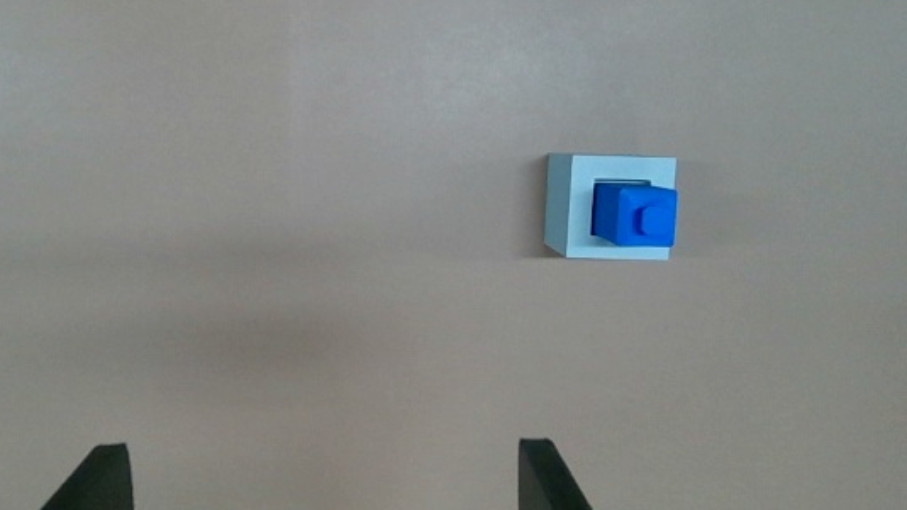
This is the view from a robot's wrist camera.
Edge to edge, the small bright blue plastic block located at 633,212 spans 2 in.
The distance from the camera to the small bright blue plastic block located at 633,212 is 20 in.
